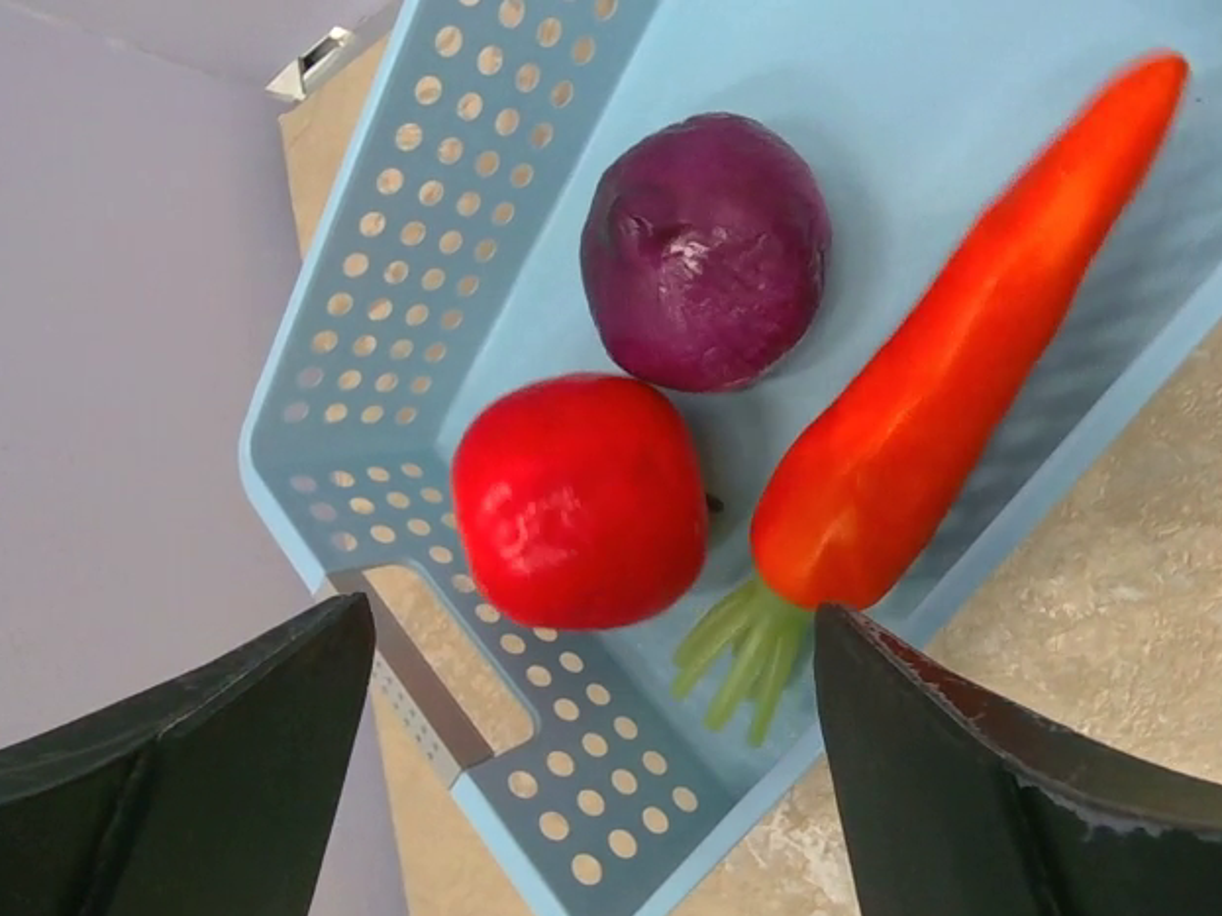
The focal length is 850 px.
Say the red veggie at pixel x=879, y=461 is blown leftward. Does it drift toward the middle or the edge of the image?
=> the middle
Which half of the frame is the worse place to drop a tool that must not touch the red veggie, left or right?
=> right
